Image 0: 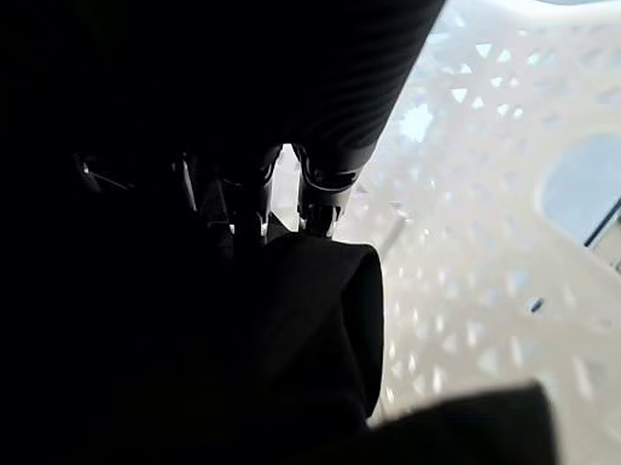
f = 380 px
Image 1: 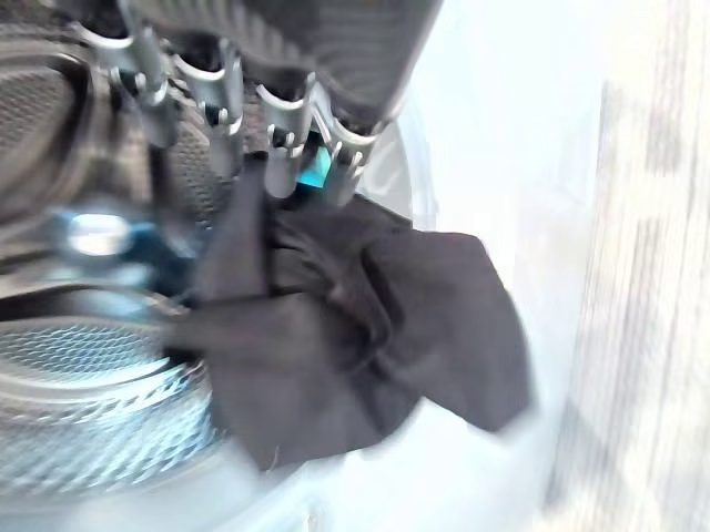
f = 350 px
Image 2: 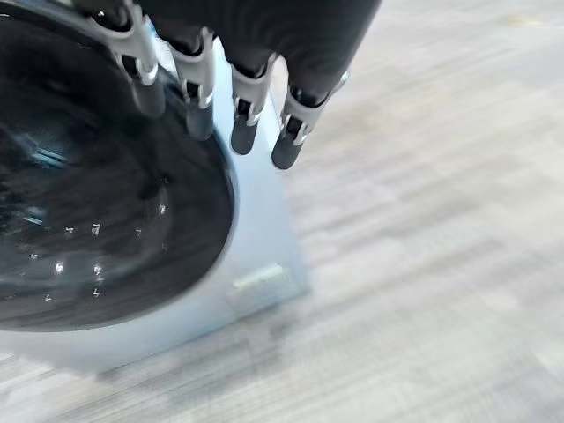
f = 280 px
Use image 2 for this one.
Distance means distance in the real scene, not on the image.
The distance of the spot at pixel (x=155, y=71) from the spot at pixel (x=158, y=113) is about 1.1 in.
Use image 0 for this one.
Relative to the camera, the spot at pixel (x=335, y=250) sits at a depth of 3.6 in.
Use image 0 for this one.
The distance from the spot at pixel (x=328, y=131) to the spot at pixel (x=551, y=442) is 3.5 in.
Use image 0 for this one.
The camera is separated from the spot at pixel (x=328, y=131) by 2.3 in.
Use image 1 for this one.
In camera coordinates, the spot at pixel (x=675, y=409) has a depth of 9.3 in.
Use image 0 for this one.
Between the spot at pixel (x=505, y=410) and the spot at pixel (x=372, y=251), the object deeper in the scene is the spot at pixel (x=372, y=251).
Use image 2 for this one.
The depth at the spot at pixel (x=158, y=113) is 5.5 in.
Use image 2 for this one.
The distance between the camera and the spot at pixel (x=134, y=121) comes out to 8.6 in.
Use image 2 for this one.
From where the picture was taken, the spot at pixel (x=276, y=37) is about 2.6 in away.
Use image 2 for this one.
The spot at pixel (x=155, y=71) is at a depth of 4.5 in.
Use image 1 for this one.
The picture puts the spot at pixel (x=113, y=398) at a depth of 4.1 in.
